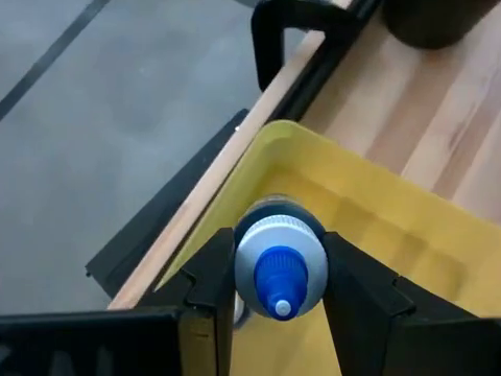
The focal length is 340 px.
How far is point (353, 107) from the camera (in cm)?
30.4
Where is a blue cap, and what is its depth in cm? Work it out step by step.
Location: (281, 272)
Edges: (280, 245), (280, 320)
Span in the image = 320 − 245 = 75 px
Physical span ≈ 1.9 cm
Depth = focal length × physical span / span in the image = 340 × 1.9 / 75 = 8.6 cm
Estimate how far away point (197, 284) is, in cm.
7.1
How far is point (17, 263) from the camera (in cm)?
117.1
